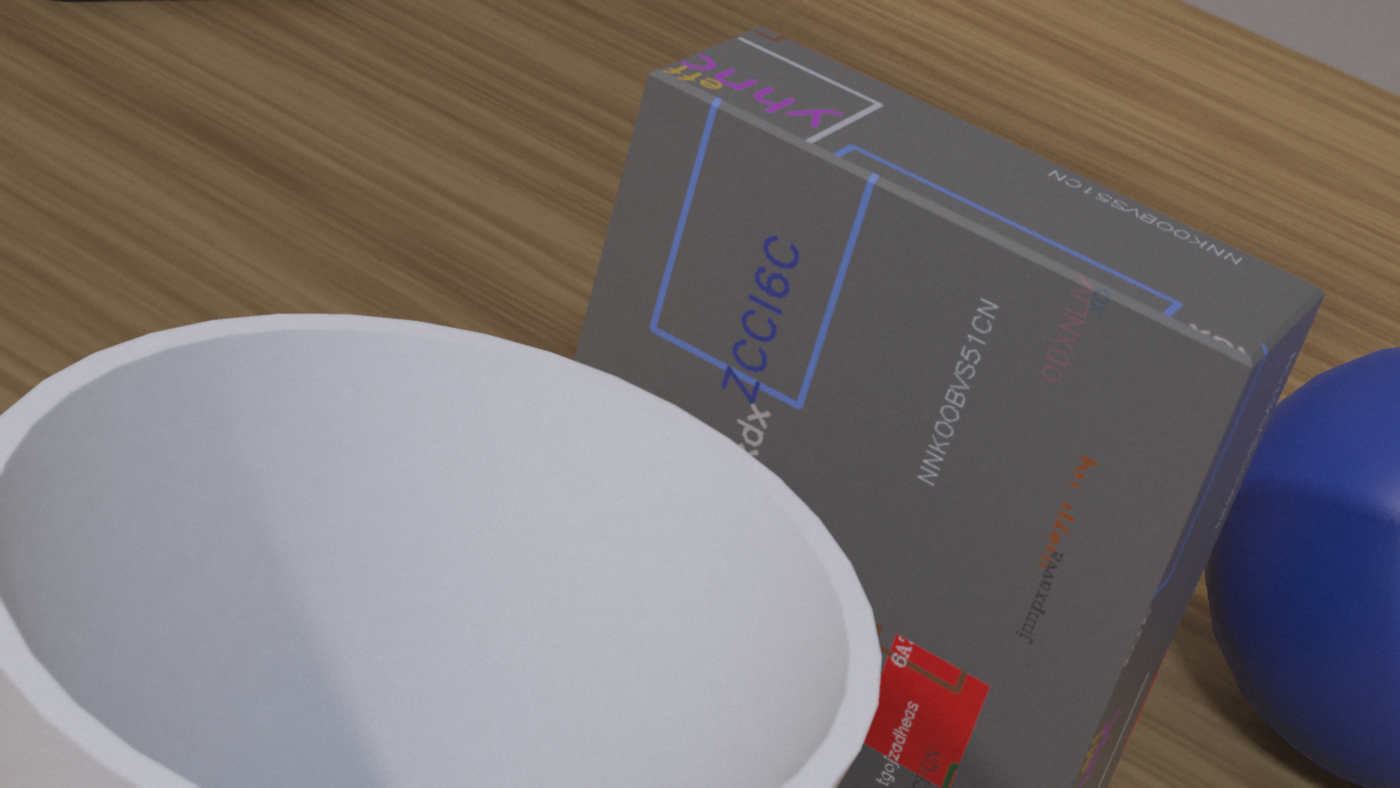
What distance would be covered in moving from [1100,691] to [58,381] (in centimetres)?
12.5

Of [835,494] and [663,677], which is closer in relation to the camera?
[663,677]

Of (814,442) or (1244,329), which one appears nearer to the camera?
(1244,329)

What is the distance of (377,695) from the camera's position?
0.861 ft

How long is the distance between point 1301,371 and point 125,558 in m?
0.293

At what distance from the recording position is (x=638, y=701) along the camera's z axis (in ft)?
0.825

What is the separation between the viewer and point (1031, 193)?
0.907 ft

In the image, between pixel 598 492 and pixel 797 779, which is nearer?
pixel 797 779

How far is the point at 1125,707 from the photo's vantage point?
0.957 feet

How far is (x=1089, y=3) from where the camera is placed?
0.630m

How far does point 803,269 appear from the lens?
278 mm

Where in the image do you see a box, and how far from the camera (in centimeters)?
(949, 390), 27.4 centimeters

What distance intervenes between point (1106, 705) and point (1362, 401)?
7.8 cm

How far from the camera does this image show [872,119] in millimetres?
283

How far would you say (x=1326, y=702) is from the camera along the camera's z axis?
0.326 metres

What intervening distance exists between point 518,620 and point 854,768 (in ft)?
0.202

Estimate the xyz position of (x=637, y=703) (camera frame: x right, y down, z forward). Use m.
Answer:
(-0.007, 0.033, 0.252)

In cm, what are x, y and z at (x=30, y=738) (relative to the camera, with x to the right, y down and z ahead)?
(-5.3, 2.7, 18.8)
